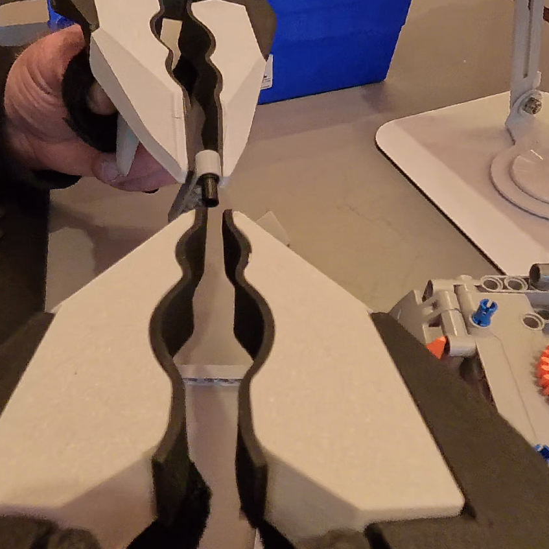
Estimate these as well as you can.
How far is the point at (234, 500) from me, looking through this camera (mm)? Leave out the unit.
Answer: 232
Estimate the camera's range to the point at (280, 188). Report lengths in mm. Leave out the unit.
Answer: 378
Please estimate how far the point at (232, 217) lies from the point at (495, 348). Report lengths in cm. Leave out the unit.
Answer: 10.0
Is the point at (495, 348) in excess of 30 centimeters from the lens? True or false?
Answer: False.
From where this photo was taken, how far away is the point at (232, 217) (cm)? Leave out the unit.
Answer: 12.5
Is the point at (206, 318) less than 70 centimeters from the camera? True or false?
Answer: True.
